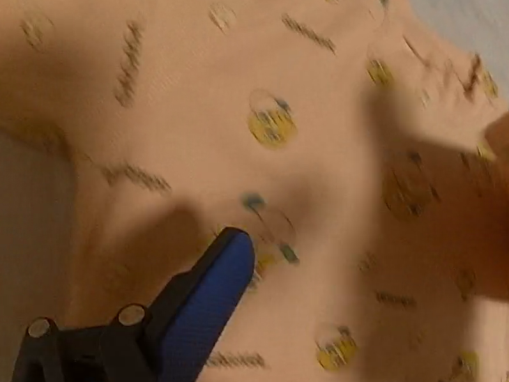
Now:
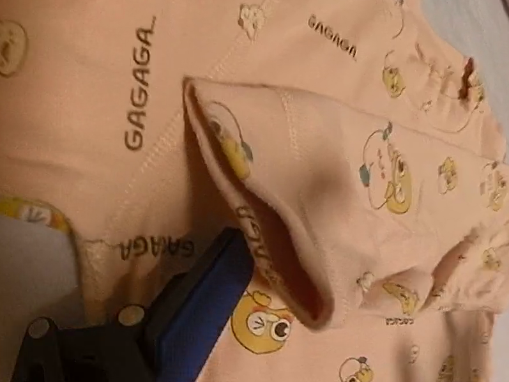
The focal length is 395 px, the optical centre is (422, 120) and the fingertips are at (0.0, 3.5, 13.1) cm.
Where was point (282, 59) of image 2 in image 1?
[256, 49]
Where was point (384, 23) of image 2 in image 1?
[365, 22]
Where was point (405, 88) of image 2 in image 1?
[395, 80]
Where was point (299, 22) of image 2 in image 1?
[272, 20]
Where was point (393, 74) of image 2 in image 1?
[379, 67]
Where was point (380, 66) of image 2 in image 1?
[364, 60]
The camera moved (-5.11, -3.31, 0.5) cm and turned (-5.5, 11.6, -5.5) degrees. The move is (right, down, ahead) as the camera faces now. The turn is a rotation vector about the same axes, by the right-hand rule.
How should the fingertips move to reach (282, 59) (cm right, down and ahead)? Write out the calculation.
In image 1: (256, 49)
Lens distortion: too large to triangulate
Depth by eye ≈ 13.6 cm
Right of the camera ≈ -5.1 cm
Down from the camera ≈ -2.2 cm
Offset = (right, down, depth) − fingertips = (-5.1, -2.2, 13.6) − (0.0, 3.5, 13.1) = (-5.1, -5.7, 0.5) cm
Is that point where the fingertips would close? no
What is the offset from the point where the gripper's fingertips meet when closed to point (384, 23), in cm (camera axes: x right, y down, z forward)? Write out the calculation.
In image 1: (365, 22)
Lens distortion: small
With the camera's turn undone = (365, 22) rotated by (5.5, -11.6, 5.5) degrees = (289, -35)
Parallax in x = 289 − 384 = -95 px
Pixels from centre = 289 − 422 = -133 px
Depth = (focal length × move right − pixels from centre × move ahead) ÷ parallax = (395 × (-5.11) − (-133) × 0.5) ÷ (-95) = (-2018.45 − (-66.5)) ÷ (-95) = -1951.95 ÷ (-95) = 20.5 cm
Right of the camera ≈ -2.0 cm
Down from the camera ≈ -5.2 cm
Offset = (right, down, depth) − fingertips = (-2.0, -5.2, 20.5) − (0.0, 3.5, 13.1) = (-2.0, -8.7, 7.4) cm
Is that point where the fingertips would close? no
